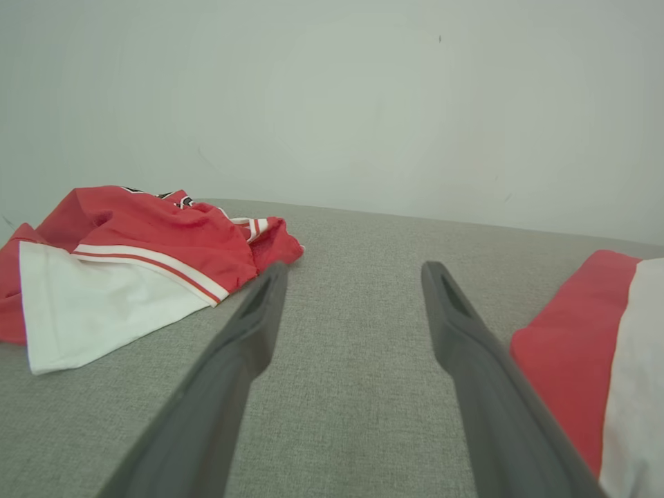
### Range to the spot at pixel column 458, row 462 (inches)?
7.5 inches

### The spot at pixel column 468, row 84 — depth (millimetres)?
538 millimetres

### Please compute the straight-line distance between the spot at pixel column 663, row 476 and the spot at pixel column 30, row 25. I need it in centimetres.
90.2 centimetres

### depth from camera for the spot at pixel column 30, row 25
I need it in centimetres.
55.4 centimetres

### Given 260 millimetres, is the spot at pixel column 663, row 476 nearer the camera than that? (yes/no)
yes

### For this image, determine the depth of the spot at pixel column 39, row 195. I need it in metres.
0.701 metres

